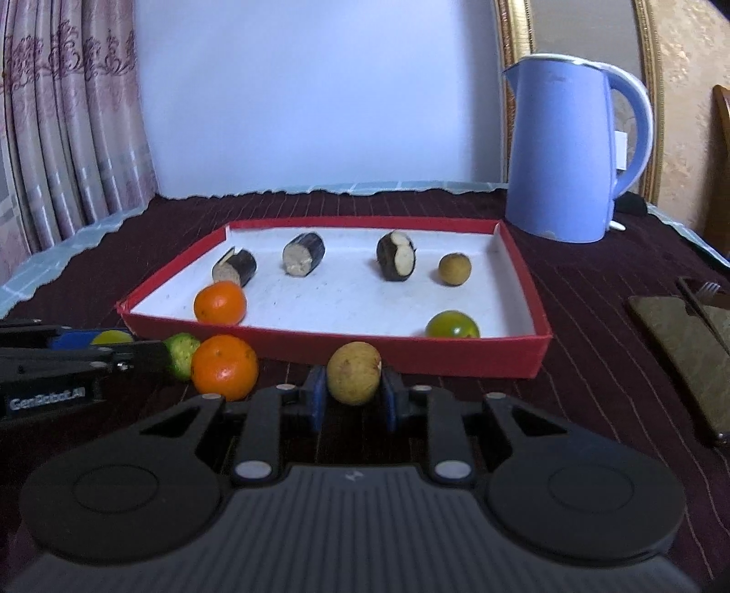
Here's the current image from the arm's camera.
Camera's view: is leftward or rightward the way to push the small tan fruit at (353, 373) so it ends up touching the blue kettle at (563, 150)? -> Rightward
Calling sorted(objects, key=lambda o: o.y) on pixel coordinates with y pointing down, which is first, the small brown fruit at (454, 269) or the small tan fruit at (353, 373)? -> The small brown fruit
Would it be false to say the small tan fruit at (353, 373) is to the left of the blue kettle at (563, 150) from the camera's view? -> No
